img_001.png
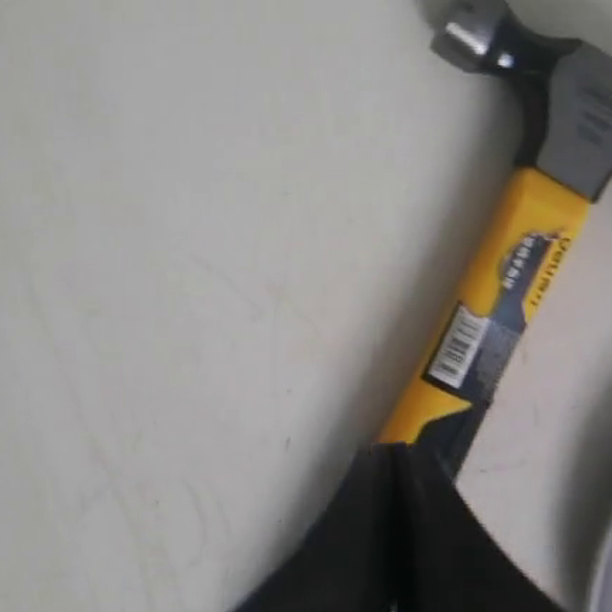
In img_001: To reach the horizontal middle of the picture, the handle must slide left.
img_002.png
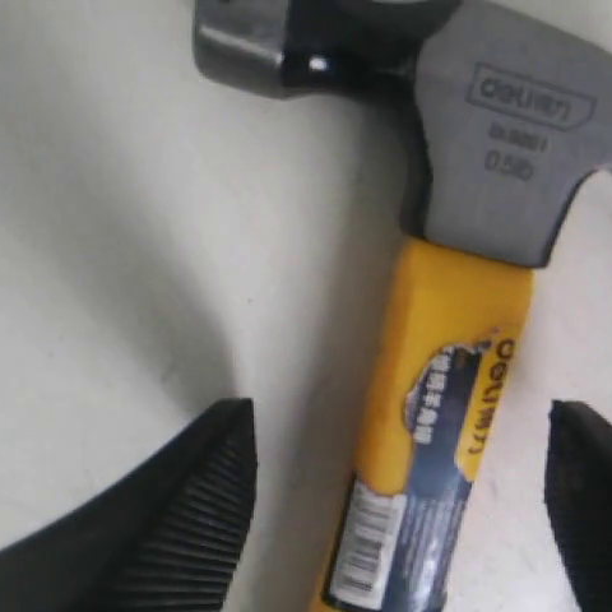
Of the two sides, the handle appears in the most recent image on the right.
